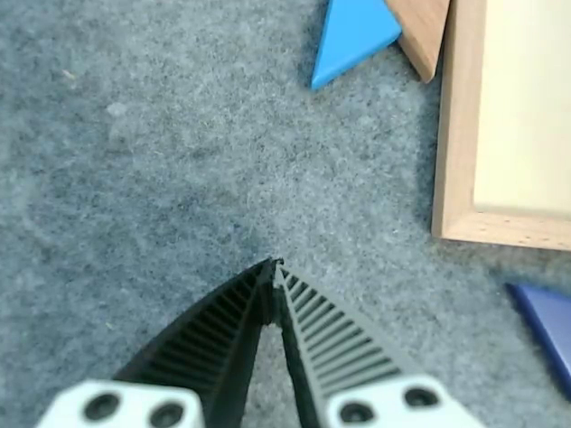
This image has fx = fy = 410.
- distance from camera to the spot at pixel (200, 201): 13 cm
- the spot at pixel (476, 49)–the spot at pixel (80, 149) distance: 13 cm
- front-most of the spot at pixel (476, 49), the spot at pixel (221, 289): the spot at pixel (221, 289)
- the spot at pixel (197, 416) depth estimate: 7 cm
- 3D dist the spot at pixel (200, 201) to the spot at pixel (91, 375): 7 cm
